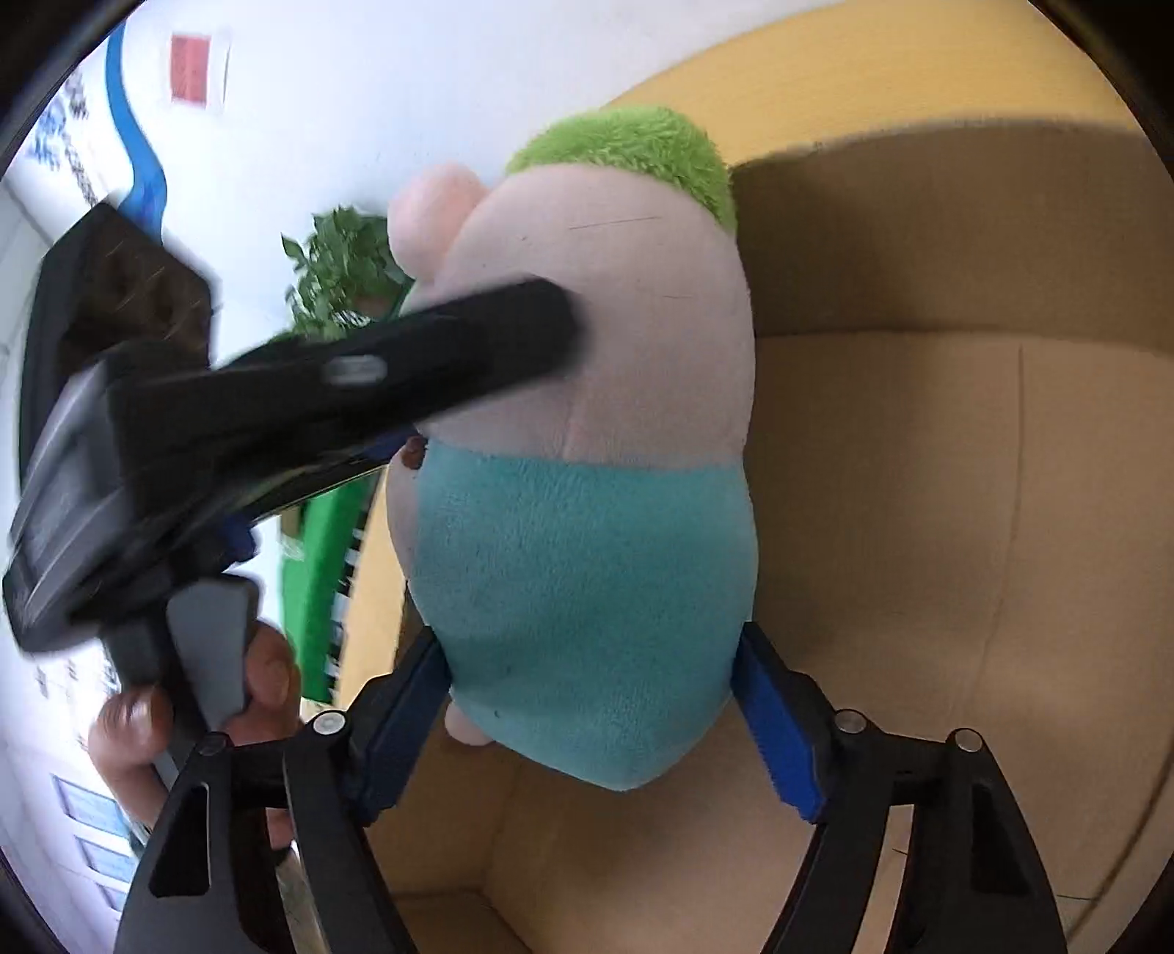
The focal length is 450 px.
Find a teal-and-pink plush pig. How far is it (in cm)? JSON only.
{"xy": [572, 528], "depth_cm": 8.7}
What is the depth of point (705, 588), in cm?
9.4
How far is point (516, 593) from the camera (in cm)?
9.2
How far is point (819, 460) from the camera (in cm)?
14.5
